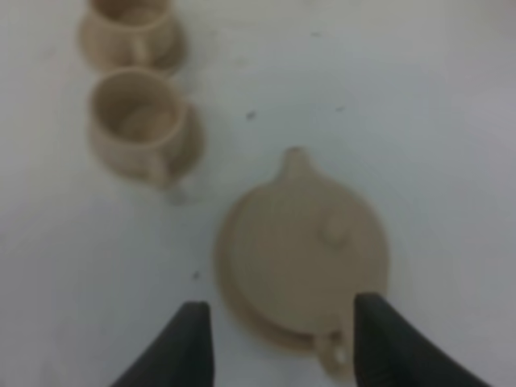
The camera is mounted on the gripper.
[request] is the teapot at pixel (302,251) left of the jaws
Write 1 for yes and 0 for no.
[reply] 0
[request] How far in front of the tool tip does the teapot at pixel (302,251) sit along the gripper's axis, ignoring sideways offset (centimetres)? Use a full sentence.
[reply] Measured along the approach axis, the fingertips are short of the teapot at pixel (302,251) by 10.9 cm.
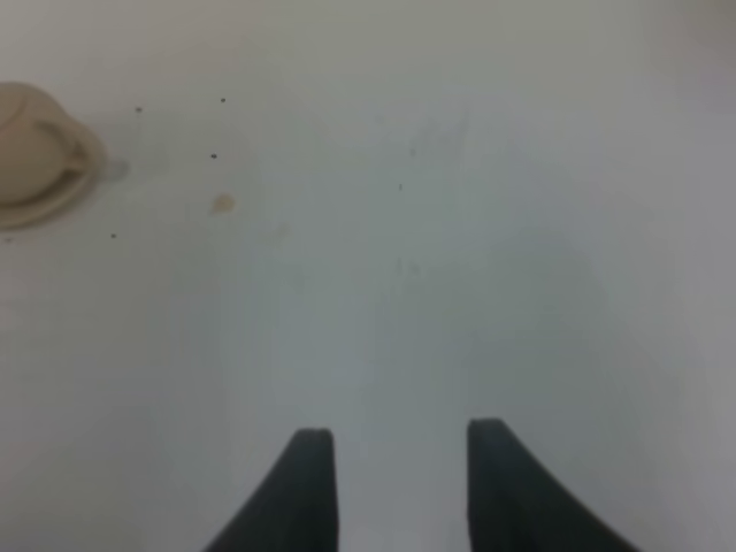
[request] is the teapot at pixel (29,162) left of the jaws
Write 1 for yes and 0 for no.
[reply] 1
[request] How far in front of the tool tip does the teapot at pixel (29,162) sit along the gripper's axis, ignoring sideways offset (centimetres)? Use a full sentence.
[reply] Measured along the approach axis, the fingertips are short of the teapot at pixel (29,162) by 35.8 cm.
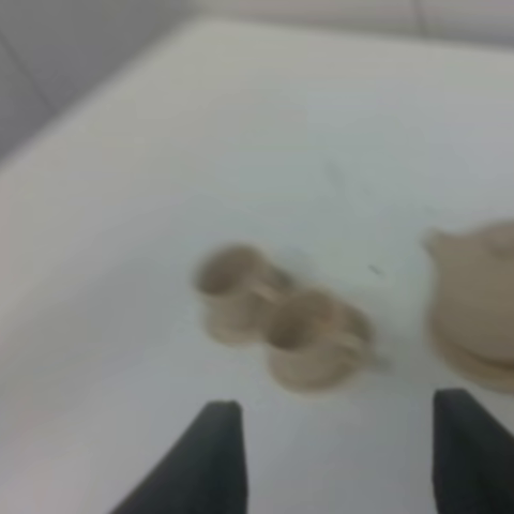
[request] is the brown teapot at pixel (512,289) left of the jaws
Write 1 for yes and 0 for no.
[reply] 0
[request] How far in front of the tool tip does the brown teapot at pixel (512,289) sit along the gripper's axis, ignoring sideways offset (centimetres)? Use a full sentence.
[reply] Measured along the approach axis, the fingertips are short of the brown teapot at pixel (512,289) by 21.0 cm.
